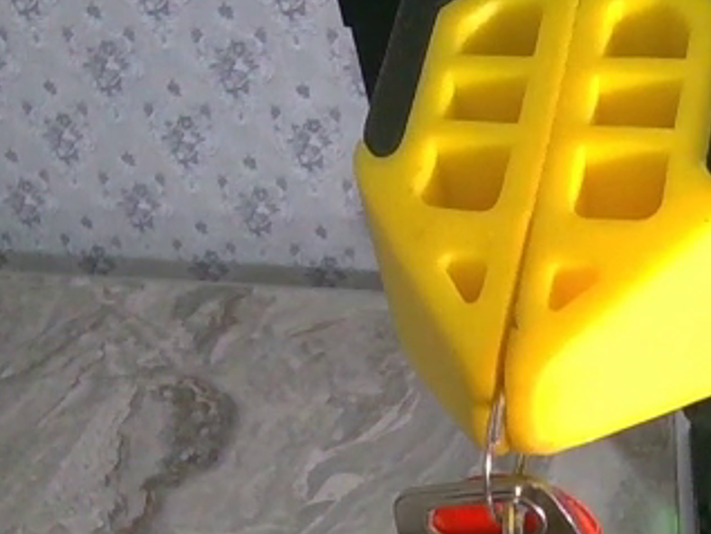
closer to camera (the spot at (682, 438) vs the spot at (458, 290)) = spot at (458, 290)
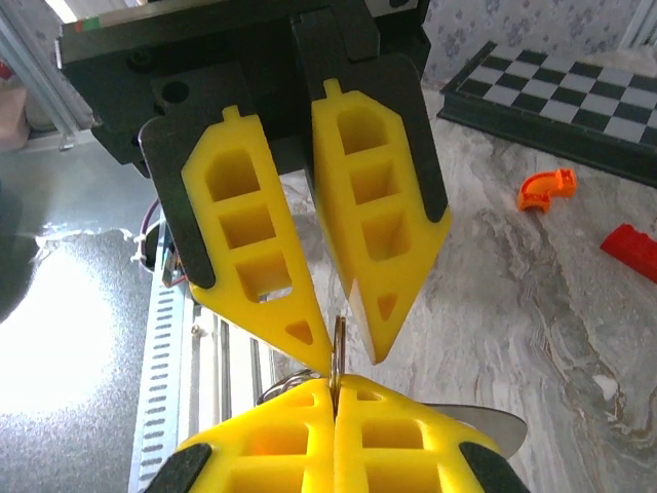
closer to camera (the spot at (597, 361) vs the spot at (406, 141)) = spot at (406, 141)
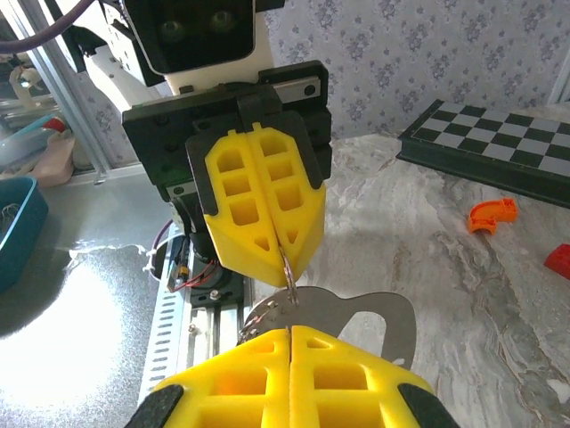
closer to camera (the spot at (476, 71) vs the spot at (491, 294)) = spot at (491, 294)
